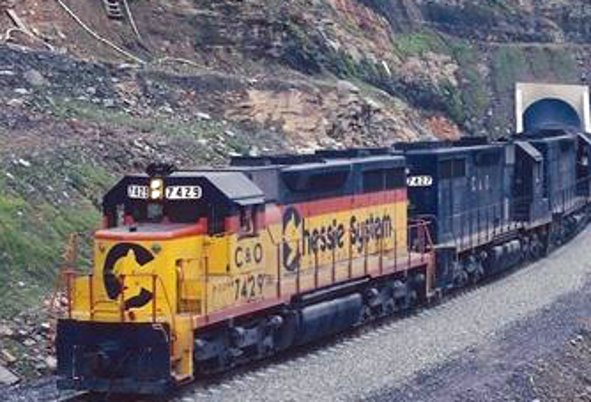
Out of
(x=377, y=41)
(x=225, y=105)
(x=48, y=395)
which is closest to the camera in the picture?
(x=48, y=395)

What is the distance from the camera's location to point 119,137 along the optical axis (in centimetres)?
2967

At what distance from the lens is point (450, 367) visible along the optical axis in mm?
20570

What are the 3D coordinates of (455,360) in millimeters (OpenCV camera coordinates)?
(2562, 2548, 21081)

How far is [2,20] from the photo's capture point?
34121 mm

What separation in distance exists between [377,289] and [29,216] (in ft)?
21.4

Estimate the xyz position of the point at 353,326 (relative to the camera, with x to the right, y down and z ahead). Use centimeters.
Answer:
(102, 223, 2348)

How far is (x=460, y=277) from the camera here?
2943 centimetres

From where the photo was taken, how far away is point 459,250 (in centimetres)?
2868

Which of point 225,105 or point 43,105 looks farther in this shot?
point 225,105

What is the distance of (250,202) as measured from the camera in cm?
1908

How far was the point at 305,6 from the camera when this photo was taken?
46510 millimetres

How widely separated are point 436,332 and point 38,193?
25.9ft

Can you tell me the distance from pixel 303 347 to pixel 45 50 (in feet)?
48.4

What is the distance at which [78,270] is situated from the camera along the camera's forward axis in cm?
2425

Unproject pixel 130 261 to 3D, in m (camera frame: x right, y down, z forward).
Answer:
(-2.20, 0.80, 17.65)

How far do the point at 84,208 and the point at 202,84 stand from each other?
11262 millimetres

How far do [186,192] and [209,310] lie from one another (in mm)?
1717

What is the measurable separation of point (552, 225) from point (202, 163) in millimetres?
11562

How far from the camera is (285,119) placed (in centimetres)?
3802

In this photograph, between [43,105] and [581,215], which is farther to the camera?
[581,215]

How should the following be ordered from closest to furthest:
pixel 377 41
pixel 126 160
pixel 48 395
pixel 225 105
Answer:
pixel 48 395 < pixel 126 160 < pixel 225 105 < pixel 377 41

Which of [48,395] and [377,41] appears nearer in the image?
[48,395]
